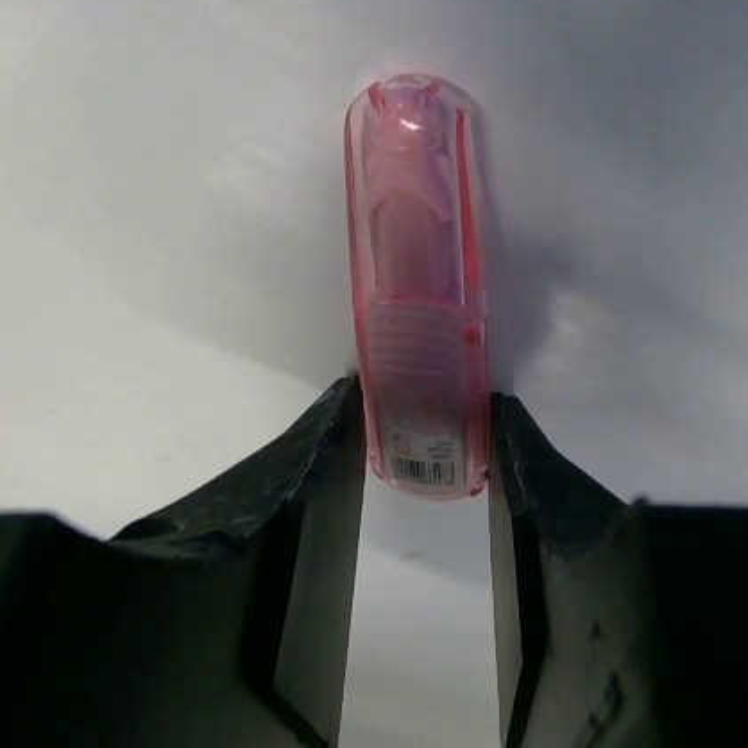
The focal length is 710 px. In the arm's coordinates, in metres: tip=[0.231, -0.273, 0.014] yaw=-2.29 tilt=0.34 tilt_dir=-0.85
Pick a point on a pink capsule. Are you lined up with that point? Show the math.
Pink capsule: pixel (410, 161)
Spot straight below the gripper: (427, 403)
Offset right in the image ≈ -0.002 m
Offset up in the image ≈ 0.054 m
Image right, in the arm's axes = (cos(yaw), sin(yaw)) = (cos(-2.29), sin(-2.29)) = (-0.659, -0.752)
Image up, in the arm's axes = (-sin(yaw), cos(yaw)) = (0.752, -0.659)
Move = offset right × image right + offset up × image up = -0.002 × (-0.659, -0.752) + 0.054 × (0.752, -0.659) = (0.042, -0.034) m
New position = tip + move = (0.231, -0.273) + (0.042, -0.034) = (0.273, -0.307) m
Length of the move = √(0.042² + (-0.034)²) = 0.054 m
Lined up (within 0.02 m)? 0.054 ≥ 0.02, so no
